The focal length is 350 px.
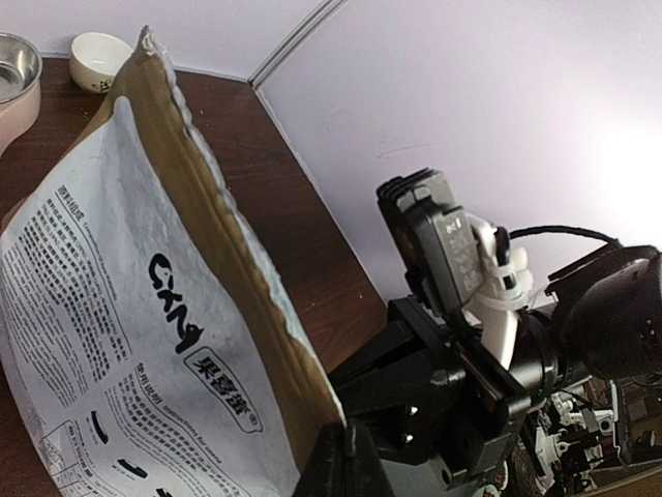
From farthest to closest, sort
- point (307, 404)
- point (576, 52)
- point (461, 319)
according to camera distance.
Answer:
point (576, 52)
point (461, 319)
point (307, 404)

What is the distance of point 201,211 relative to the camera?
4.56 inches

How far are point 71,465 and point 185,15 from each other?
714 mm

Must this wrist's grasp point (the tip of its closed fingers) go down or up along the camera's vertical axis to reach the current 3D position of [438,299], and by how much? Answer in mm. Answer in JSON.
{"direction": "up", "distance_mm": 37}

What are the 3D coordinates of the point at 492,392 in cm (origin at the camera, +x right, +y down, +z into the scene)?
(6.3, 5.6, 12.8)

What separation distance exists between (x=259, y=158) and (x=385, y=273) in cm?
37.2

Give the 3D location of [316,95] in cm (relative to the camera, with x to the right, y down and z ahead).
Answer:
(-5.9, -39.9, 79.4)

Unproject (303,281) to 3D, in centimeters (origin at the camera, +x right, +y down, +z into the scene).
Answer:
(-6.3, 3.9, 60.1)

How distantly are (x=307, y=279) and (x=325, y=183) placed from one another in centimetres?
31.2

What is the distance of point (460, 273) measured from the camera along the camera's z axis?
0.416 ft

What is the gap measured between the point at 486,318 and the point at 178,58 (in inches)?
30.40

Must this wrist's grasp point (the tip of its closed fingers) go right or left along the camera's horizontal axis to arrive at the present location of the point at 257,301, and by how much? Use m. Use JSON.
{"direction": "left", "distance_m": 0.027}

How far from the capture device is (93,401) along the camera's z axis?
0.15 metres

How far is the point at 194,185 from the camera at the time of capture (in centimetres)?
11.4

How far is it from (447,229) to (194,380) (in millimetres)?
119

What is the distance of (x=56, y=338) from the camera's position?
0.14 metres

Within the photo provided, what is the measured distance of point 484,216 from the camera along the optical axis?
67.6 centimetres

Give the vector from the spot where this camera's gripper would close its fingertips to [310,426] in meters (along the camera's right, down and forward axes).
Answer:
(-0.010, -0.003, 0.003)

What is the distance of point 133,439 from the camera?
0.462ft

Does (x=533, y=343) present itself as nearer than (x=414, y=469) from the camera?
Yes

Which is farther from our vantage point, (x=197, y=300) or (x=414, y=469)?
(x=414, y=469)

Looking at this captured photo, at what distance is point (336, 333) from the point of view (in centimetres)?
59.6

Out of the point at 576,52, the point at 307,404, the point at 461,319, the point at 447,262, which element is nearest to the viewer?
the point at 307,404

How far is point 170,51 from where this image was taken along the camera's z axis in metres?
0.58

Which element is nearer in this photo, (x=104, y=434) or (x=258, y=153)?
(x=104, y=434)

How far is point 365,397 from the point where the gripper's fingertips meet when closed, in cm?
4.9

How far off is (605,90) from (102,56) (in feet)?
2.98
